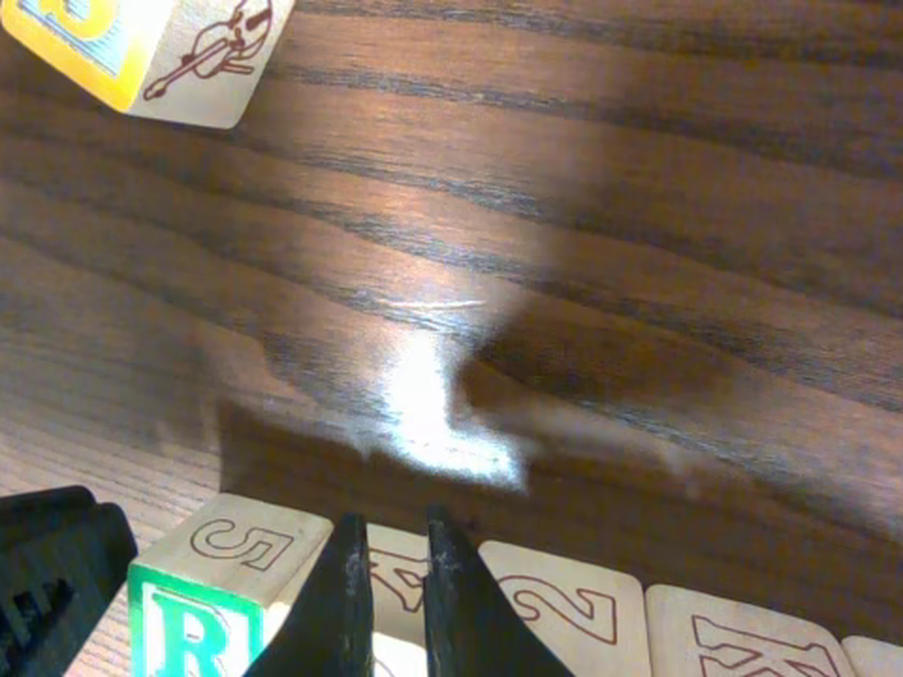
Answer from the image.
In the wrist cam view, is the yellow block seen at (96, 40) up or down from where the gripper points, and by how much? Use a full sentence.
Answer: For the arm to point straight at the yellow block seen at (96, 40), its up/down shift in the gripper's own frame is 7.4 centimeters up.
How far forward along the gripper's axis does the yellow block seen at (96, 40) sit relative to the gripper's fingertips? Use a full sentence.
Answer: For the fingertips to be even with the yellow block seen at (96, 40), the arm must advance 3.1 centimeters.
quick check: the yellow block seen at (96, 40) left or right of the tool tip
Use a full sentence.
Answer: To bring the tool in line with the yellow block seen at (96, 40), nudge it left.
